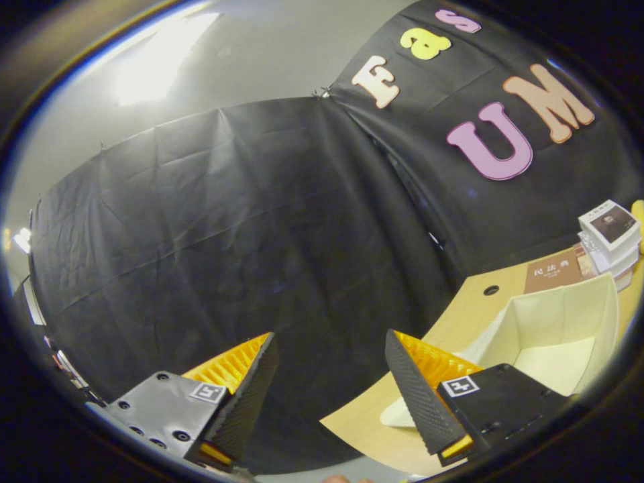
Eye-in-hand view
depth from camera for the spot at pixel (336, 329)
26.0 inches from the camera.

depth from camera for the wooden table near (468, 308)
21.9 inches from the camera.

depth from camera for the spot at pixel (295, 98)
38.8 inches from the camera.

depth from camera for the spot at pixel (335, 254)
29.7 inches from the camera.

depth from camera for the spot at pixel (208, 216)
24.8 inches from the camera.

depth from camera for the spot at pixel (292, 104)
37.5 inches from the camera.

